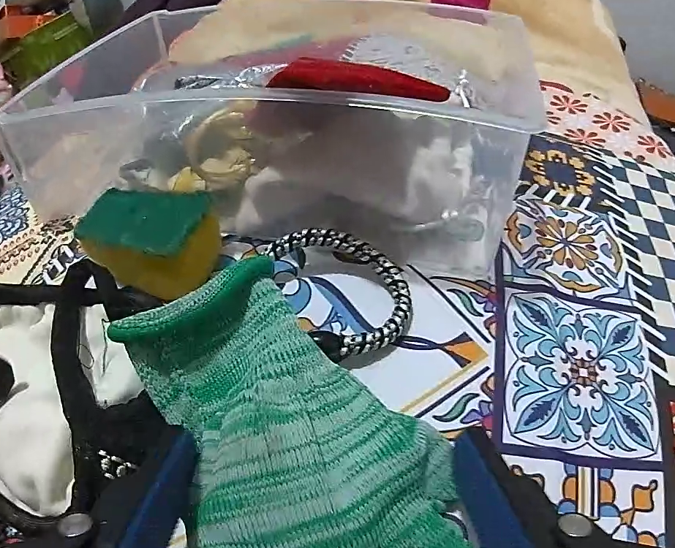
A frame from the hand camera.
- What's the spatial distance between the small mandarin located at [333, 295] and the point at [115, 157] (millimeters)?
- no small mandarin in view
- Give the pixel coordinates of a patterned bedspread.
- [576, 366]
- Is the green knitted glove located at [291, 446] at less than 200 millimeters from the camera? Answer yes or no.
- yes
